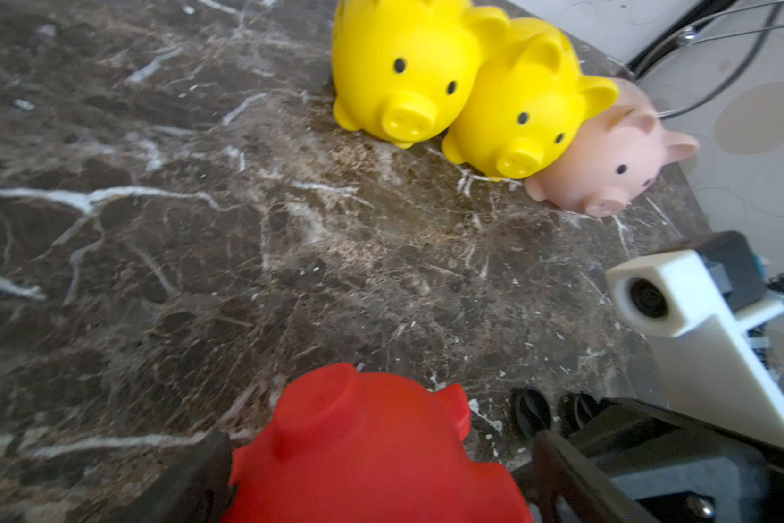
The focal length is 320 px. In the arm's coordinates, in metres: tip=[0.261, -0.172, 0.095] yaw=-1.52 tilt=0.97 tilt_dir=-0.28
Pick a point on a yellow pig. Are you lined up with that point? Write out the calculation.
Yellow pig: pixel (413, 37)
Going straight down, the gripper lands at: (308, 439)
Error right in the image: about 0.021 m
Error up in the image: about 0.194 m
Image right, in the arm's axes = (cos(yaw), sin(yaw)) = (cos(-1.52), sin(-1.52)) = (0.051, -0.999)
Image up, in the arm's axes = (-sin(yaw), cos(yaw)) = (0.999, 0.051)
Move = error right * image right + error up * image up = 0.021 * (0.051, -0.999) + 0.194 * (0.999, 0.051) = (0.195, -0.011) m
Goal = tip + move = (0.261, -0.172) + (0.195, -0.011) = (0.456, -0.183) m
Distance to move = sqrt(0.195^2 + (-0.011)^2) = 0.195 m
Lined up (within 0.02 m)? 0.195 >= 0.02, so no
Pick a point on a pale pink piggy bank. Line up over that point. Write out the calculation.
Pale pink piggy bank: pixel (617, 154)
Going straight down, the gripper lands at: (308, 439)
Error right in the image: about 0.213 m
Error up in the image: about 0.192 m
Image right, in the arm's axes = (cos(yaw), sin(yaw)) = (cos(-1.52), sin(-1.52)) = (0.051, -0.999)
Image up, in the arm's axes = (-sin(yaw), cos(yaw)) = (0.999, 0.051)
Move = error right * image right + error up * image up = 0.213 * (0.051, -0.999) + 0.192 * (0.999, 0.051) = (0.203, -0.203) m
Goal = tip + move = (0.261, -0.172) + (0.203, -0.203) = (0.464, -0.375) m
Distance to move = sqrt(0.203^2 + (-0.203)^2) = 0.287 m
Lined up before the move (within 0.02 m)? 0.287 >= 0.02, so no
